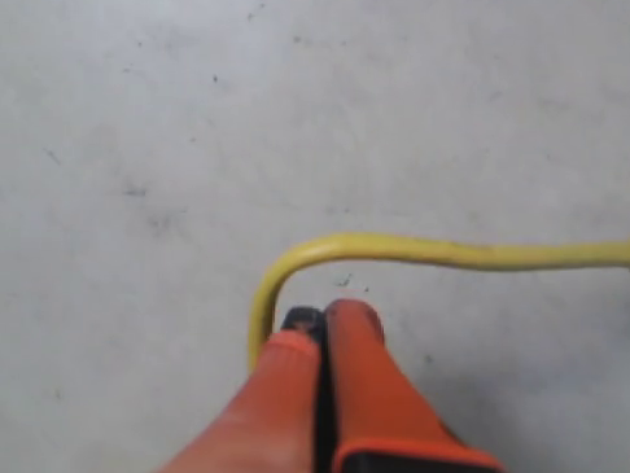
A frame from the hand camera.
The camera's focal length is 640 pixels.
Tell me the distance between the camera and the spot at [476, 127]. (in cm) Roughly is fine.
16 centimeters
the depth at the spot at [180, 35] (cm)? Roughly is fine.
17 centimeters
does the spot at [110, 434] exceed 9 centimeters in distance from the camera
yep
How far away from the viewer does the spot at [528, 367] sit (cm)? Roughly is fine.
17 centimeters
